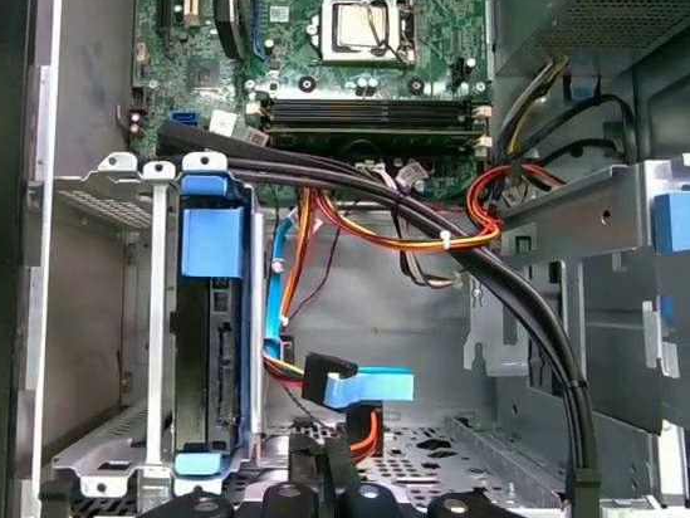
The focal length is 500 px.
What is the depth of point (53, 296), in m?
0.235
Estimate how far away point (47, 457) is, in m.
0.213
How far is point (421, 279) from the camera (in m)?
0.293
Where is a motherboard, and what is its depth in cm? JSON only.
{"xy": [350, 58], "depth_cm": 33.5}
